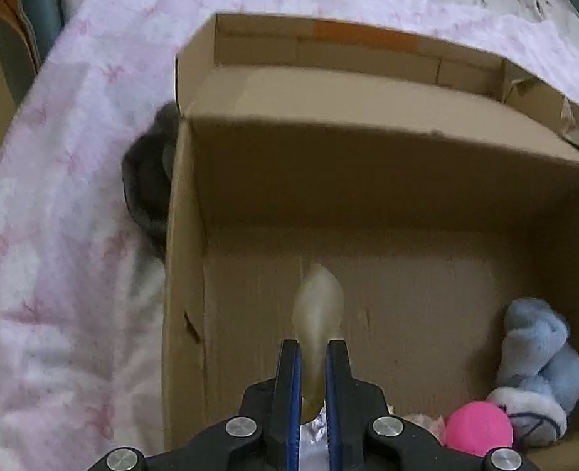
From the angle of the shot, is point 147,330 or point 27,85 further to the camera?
point 27,85

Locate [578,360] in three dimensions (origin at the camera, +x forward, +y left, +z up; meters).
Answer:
(0.204, -0.201, -0.086)

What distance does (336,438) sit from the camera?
0.07m

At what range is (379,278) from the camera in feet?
0.85

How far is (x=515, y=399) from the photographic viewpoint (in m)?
0.20

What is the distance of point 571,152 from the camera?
0.21m

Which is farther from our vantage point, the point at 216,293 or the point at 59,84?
the point at 59,84

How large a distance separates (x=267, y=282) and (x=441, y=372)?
0.430 feet

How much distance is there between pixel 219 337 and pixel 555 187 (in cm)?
24.8

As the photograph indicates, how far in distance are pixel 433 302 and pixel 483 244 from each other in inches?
2.85

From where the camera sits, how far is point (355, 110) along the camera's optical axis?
19.8 centimetres

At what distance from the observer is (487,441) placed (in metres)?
0.17

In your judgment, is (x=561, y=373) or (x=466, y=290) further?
(x=466, y=290)

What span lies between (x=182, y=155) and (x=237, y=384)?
136mm

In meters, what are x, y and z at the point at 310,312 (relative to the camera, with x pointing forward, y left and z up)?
(0.125, -0.007, -0.025)

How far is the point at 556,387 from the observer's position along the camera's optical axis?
0.20 metres

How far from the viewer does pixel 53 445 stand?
176mm
